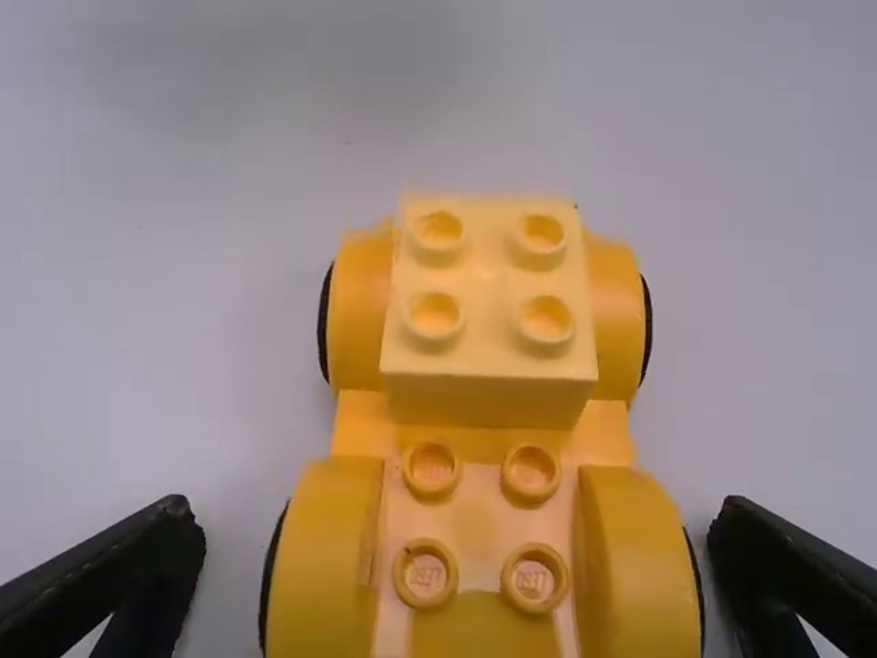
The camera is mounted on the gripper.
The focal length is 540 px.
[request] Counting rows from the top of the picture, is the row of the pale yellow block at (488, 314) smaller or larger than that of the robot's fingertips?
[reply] smaller
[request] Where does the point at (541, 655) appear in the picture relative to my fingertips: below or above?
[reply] below
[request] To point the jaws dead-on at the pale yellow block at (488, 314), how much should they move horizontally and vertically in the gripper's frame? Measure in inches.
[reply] right 0.2 inches, up 1.5 inches
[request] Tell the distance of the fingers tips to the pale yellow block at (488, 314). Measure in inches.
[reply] 1.6 inches
